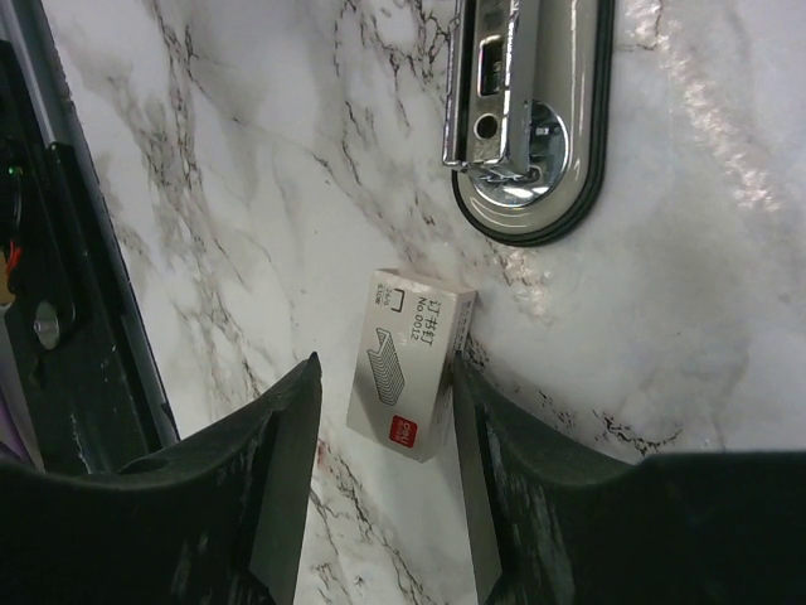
1. How far sideways must you move the gripper to be aligned with the small white staple box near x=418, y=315? Report lengths in inches.
right: 0.4in
